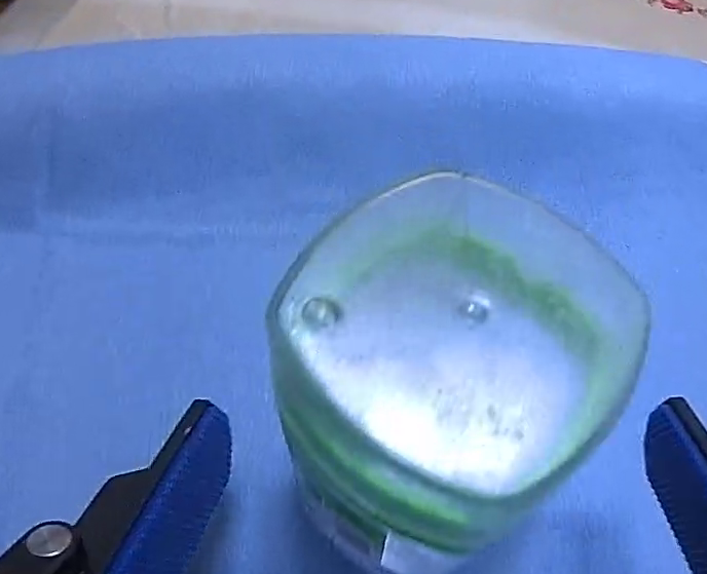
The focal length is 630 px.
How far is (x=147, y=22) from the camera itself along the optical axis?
1173 millimetres

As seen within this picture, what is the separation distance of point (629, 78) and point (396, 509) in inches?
6.82

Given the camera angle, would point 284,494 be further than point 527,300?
Yes

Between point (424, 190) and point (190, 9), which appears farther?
point (190, 9)

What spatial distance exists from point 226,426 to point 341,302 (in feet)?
0.150

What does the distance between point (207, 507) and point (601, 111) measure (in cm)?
16.5

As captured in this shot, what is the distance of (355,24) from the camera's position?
46.84 inches

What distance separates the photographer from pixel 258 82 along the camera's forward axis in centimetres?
18.4

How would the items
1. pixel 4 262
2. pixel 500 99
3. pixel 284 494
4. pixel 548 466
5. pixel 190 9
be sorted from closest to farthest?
pixel 548 466 → pixel 284 494 → pixel 4 262 → pixel 500 99 → pixel 190 9

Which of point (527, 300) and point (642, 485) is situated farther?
point (642, 485)

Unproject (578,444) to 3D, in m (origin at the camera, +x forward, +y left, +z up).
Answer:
(0.075, -0.028, -0.020)

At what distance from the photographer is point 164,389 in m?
0.146

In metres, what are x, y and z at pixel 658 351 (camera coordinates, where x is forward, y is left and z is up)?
(0.157, -0.082, -0.018)

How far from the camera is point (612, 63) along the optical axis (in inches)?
7.65

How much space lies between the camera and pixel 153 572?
0.268 ft

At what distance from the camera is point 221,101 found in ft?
0.600

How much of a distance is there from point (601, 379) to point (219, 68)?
0.498ft

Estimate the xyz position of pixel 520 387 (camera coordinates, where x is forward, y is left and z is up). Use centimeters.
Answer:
(7.8, -2.1, -1.3)

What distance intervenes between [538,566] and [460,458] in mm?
70

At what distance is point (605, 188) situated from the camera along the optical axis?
18.4cm

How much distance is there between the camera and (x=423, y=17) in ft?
4.001

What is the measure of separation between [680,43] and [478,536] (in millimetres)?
1507

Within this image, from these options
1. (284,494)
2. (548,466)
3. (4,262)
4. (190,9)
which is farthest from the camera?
(190,9)
